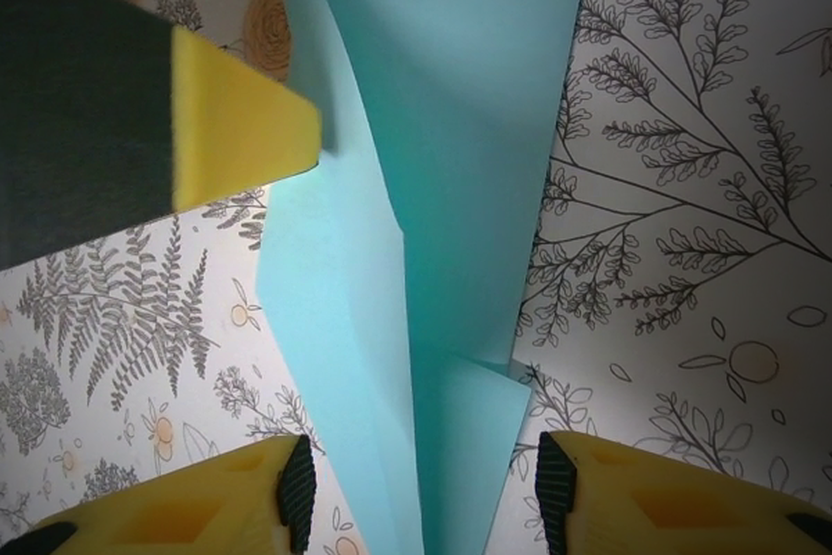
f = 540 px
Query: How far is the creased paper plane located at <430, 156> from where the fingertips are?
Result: roughly 3.4 inches
